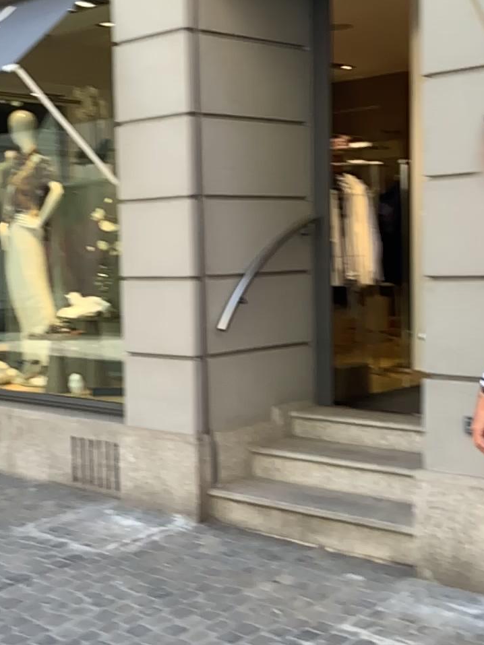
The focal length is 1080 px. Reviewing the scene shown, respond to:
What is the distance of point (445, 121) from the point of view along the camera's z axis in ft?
14.4

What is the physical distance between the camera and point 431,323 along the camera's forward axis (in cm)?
453

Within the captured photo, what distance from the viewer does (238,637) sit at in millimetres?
3965

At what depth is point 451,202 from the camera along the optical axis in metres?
4.41

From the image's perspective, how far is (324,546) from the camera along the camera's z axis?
4.97 metres
